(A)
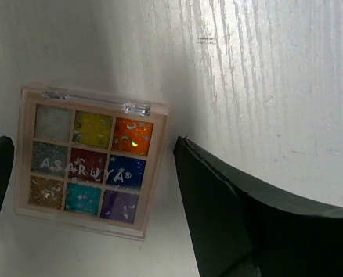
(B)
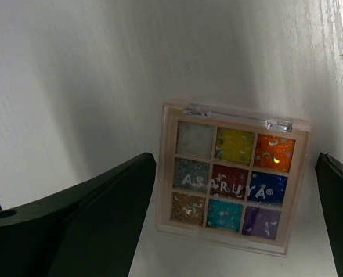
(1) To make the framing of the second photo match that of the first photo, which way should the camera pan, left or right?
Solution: right
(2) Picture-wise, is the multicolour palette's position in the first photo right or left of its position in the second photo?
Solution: left
